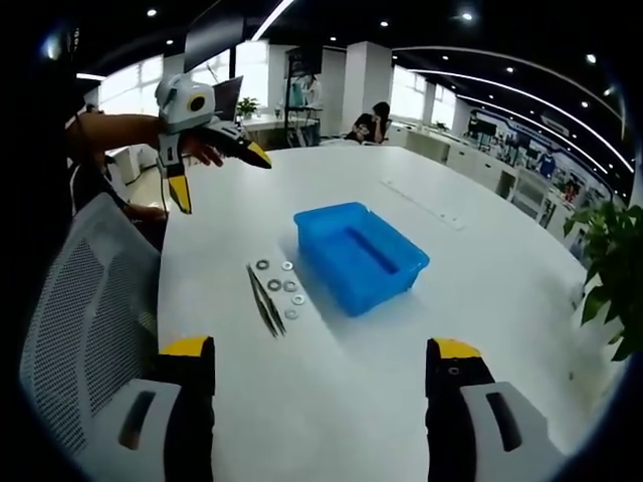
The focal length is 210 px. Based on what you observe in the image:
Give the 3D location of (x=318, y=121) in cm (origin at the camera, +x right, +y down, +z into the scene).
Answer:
(-5.8, -154.6, 232.2)

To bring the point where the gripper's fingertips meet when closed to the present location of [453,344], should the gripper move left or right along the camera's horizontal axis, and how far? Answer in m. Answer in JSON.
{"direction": "right", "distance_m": 0.066}

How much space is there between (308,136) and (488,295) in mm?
2579

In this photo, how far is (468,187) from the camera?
2.301 ft

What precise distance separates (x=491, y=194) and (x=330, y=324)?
92.9cm

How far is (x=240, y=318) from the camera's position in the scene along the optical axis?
0.733ft

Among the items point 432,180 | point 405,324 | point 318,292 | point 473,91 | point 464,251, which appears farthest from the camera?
point 473,91

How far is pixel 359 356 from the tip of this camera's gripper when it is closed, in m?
0.096

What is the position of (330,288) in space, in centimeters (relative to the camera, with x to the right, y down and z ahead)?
(0.8, 5.5, 26.8)

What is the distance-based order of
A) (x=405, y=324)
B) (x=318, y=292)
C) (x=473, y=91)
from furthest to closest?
1. (x=473, y=91)
2. (x=318, y=292)
3. (x=405, y=324)

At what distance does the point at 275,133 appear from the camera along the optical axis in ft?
7.628

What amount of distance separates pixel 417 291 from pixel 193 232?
39.5 cm

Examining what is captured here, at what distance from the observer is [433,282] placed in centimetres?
28.9

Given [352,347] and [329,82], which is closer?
[352,347]

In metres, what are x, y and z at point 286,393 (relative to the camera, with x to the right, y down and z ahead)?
(-0.034, 0.138, 0.162)

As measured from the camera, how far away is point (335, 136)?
4.248 meters

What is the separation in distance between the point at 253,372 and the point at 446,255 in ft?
1.162

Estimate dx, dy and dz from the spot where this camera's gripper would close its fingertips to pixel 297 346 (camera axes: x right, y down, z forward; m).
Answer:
(-0.031, 0.045, 0.079)

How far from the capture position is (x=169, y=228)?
354 millimetres

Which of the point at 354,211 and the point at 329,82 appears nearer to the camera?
the point at 354,211

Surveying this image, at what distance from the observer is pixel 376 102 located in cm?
366.9

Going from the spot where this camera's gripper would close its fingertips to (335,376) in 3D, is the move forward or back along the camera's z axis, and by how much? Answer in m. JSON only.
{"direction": "forward", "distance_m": 0.055}

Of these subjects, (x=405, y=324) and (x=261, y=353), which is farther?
(x=405, y=324)

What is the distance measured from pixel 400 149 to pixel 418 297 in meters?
1.104

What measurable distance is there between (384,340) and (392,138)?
3.457 meters

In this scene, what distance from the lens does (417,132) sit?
263.8 centimetres

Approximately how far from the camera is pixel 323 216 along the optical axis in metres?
0.332
